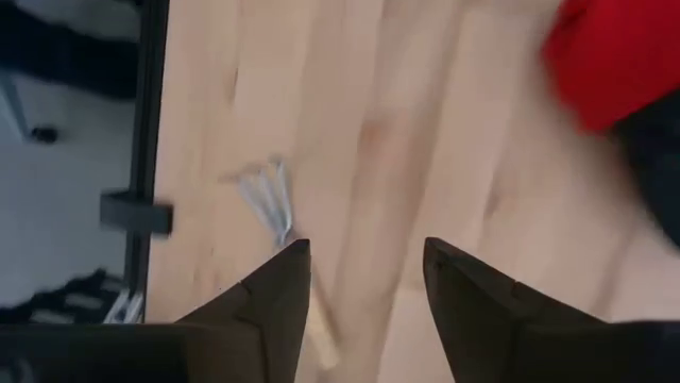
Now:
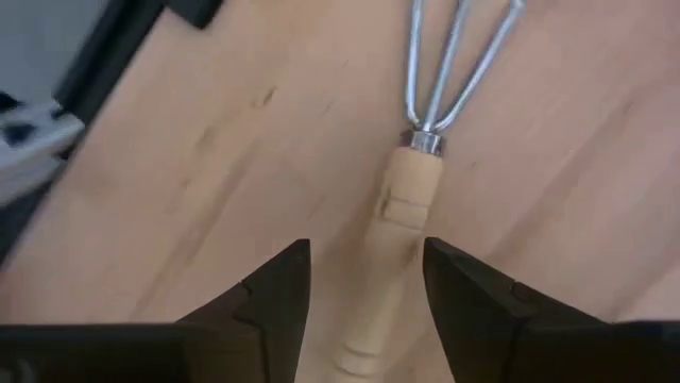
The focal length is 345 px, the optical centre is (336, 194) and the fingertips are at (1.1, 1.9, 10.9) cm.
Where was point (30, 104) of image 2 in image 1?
[118, 297]
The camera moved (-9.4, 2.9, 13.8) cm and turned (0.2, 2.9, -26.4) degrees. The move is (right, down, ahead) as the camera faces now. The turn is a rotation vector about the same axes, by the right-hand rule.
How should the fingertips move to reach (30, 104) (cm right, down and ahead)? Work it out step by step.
In image 1: (118, 297)
Lens distortion: small
Without the rotation = (118, 297) rotated by (-0.2, -2.9, 26.4) degrees = (68, 186)
Shift in y = 186 − 104 = 82 px
Pixels from centre = 186 − 194 = -8 px
Depth = (focal length × move down − pixels from centre × move ahead) / shift = (345 × 2.9 − (-8) × 13.8) / 82 = (1000.5 − (-110.4)) / 82 = 1110.9 / 82 = 13.5 cm
Right of the camera = (x − centre x) × depth / focal length = (30 − 336) × 13.5 / 345 = -12.0 cm
Down from the camera = (y − centre y) × depth / focal length = (104 − 194) × 13.5 / 345 = -3.5 cm
Offset = (right, down, depth) − fingertips = (-12.0, -3.5, 13.5) − (1.1, 1.9, 10.9) = (-13.1, -5.4, 2.6) cm
Would closing now pinch that exact spot? no
